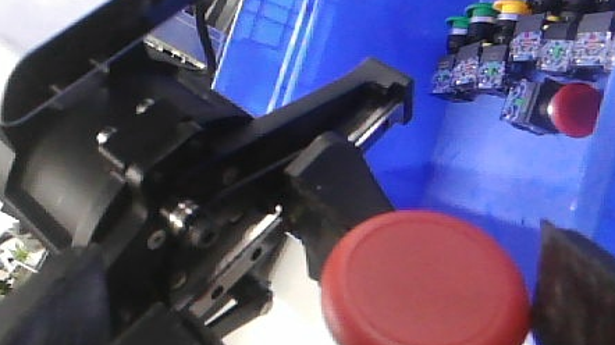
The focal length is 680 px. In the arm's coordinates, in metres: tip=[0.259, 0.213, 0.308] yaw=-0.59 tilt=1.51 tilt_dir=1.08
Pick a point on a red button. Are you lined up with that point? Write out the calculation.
Red button: pixel (426, 305)
Going straight down, the gripper lands at: (335, 294)
Offset right in the picture ≈ 0.009 m
Offset up in the picture ≈ -0.004 m
Picture right, in the arm's axes = (cos(yaw), sin(yaw)) = (cos(-0.59), sin(-0.59)) = (0.831, -0.556)
Picture up, in the arm's axes = (-sin(yaw), cos(yaw)) = (0.556, 0.831)
Move = offset right × picture right + offset up × picture up = 0.009 × (0.831, -0.556) + (-0.004) × (0.556, 0.831) = (0.005, -0.008) m
New position = tip + move = (0.259, 0.213) + (0.005, -0.008) = (0.264, 0.205) m
Length of the move = √(0.005² + (-0.008)²) = 0.009 m
Lined up (within 0.02 m)? 0.009 < 0.02, so yes
